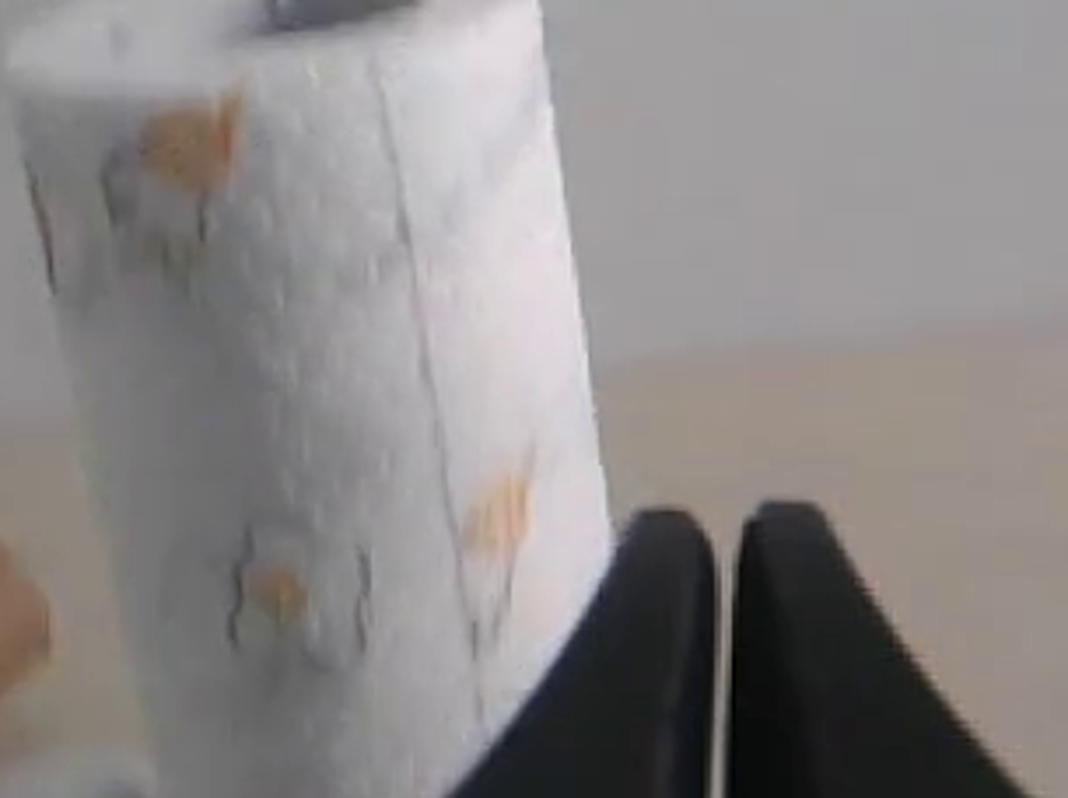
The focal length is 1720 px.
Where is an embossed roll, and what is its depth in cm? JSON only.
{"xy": [295, 180], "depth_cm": 23.9}
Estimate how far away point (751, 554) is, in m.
0.108
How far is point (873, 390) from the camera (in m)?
0.694
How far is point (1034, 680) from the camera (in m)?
0.509
